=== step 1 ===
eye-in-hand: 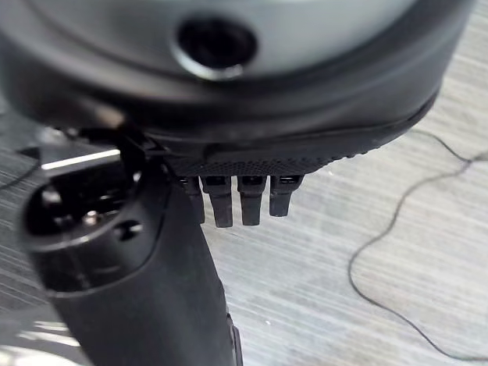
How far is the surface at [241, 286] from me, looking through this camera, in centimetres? 61.7 cm
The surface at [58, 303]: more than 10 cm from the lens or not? no
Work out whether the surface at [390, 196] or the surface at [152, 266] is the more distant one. the surface at [390, 196]
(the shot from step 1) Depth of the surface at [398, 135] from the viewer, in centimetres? 8.2 cm
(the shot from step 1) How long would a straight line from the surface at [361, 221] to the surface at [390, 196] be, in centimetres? 9.5 cm
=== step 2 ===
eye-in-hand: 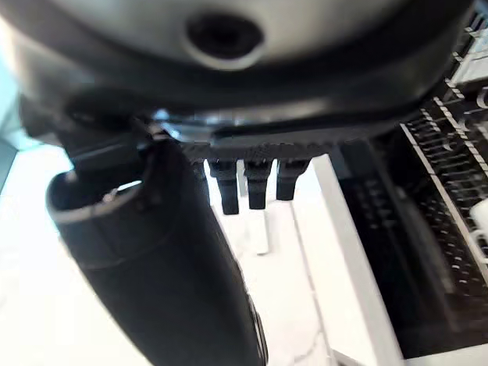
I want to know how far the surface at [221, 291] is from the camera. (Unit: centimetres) 7.0 cm
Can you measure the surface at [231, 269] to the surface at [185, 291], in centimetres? 1.7 cm
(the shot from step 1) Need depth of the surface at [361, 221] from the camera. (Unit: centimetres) 60.0 cm
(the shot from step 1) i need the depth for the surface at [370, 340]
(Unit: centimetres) 56.8 cm
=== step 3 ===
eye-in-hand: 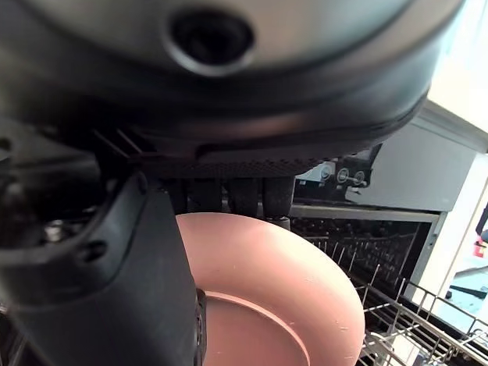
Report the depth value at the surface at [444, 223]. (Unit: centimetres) 43.3 cm
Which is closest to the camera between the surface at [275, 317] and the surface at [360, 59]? the surface at [360, 59]
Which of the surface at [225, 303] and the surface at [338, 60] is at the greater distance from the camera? the surface at [225, 303]
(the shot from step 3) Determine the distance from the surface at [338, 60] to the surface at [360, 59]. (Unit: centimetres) 0.4 cm
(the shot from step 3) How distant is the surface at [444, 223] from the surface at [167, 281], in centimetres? 54.3 cm
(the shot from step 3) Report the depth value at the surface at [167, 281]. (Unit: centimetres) 6.3 cm
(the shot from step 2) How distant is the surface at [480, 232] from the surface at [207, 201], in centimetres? 58.0 cm
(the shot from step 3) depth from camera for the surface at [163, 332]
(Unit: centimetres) 6.1 cm
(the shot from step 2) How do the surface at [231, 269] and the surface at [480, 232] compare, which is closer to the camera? the surface at [231, 269]
